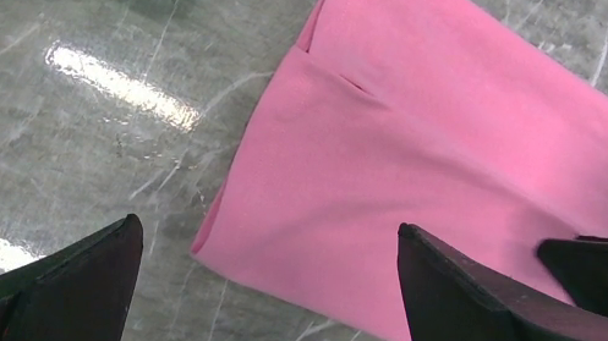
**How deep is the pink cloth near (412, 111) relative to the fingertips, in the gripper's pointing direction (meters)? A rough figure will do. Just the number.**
0.15

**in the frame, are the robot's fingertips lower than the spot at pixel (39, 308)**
no

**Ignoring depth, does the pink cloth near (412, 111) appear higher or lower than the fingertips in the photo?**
higher

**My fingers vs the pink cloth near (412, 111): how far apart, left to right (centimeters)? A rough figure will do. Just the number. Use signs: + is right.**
8

